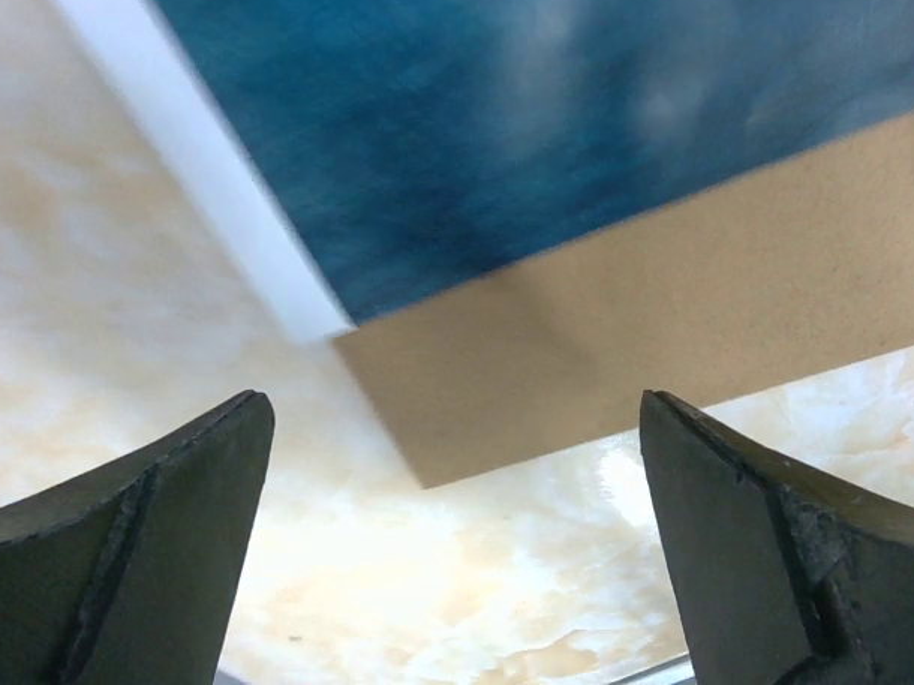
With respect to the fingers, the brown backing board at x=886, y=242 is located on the right.
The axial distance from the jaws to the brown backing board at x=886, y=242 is 0.03 m.
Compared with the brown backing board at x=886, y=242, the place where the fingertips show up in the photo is lower.
